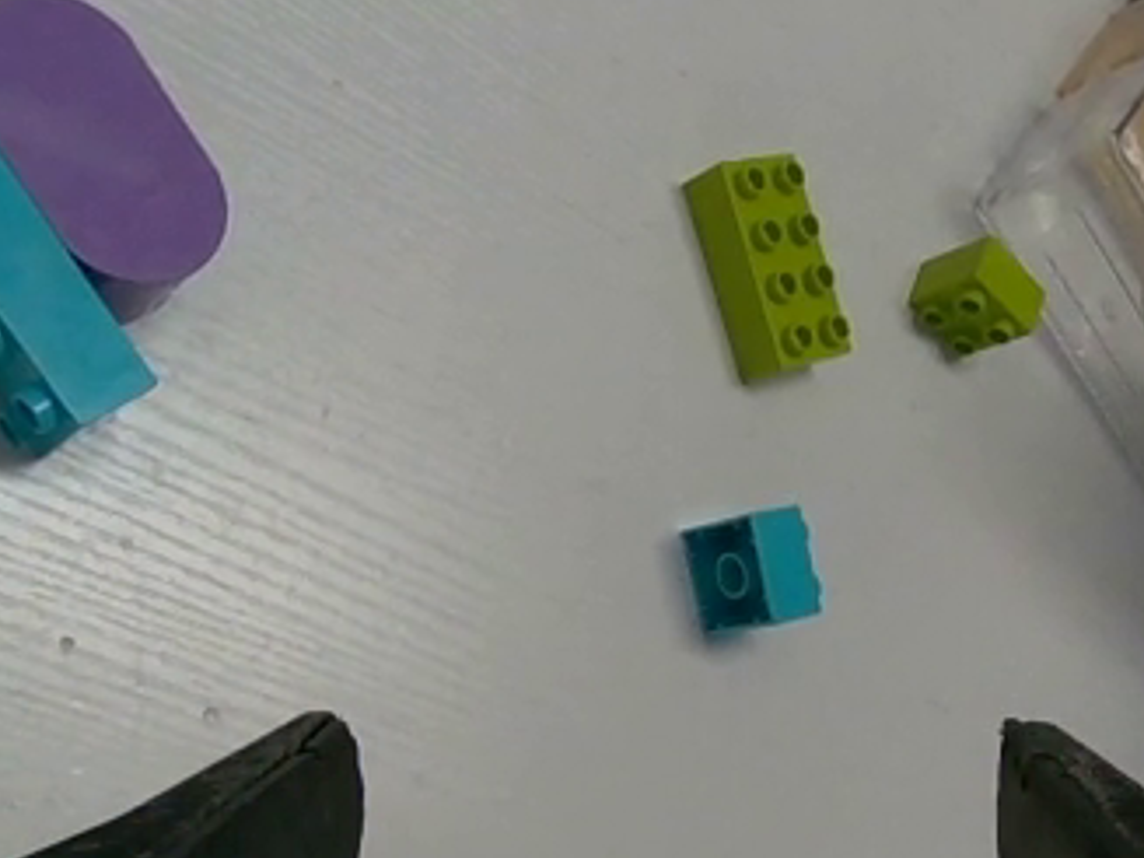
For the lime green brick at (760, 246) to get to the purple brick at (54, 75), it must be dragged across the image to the left.
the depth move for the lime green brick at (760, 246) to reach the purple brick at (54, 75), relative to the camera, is closer
